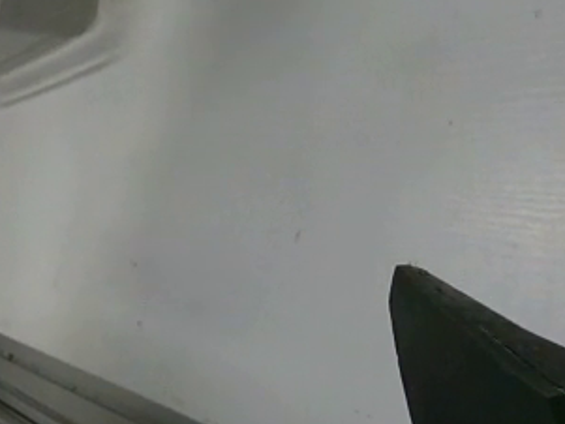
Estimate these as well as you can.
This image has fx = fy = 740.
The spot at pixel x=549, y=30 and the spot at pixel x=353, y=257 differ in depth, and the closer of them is the spot at pixel x=549, y=30.
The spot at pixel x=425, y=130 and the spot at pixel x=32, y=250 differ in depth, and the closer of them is the spot at pixel x=425, y=130.
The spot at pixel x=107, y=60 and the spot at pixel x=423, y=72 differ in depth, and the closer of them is the spot at pixel x=423, y=72.
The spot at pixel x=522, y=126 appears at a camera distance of 0.277 metres.
